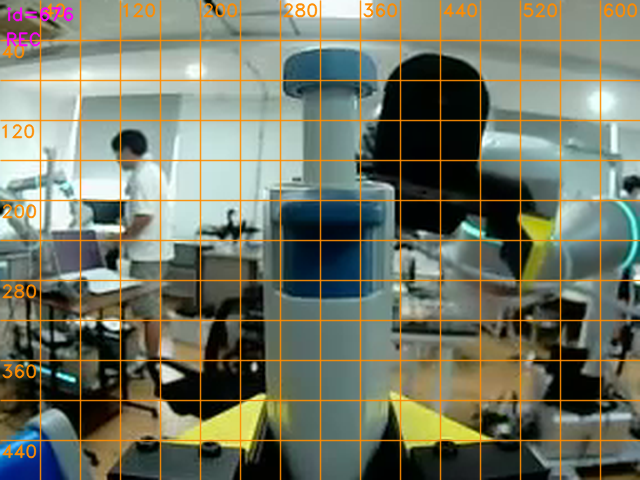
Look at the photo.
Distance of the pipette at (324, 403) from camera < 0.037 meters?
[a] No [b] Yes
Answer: a
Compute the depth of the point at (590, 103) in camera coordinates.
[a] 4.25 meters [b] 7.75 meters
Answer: a
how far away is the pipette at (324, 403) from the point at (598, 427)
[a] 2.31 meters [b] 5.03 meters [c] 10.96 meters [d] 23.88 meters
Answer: a
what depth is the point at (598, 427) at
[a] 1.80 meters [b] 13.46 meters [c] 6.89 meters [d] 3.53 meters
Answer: a
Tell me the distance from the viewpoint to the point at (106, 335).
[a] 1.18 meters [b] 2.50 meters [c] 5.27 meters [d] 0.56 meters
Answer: b
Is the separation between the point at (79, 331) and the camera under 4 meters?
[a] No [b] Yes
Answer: b
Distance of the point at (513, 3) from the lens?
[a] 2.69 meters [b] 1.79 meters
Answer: a
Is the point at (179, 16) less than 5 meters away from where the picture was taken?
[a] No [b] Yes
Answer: b
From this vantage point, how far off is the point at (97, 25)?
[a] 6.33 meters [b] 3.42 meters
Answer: b
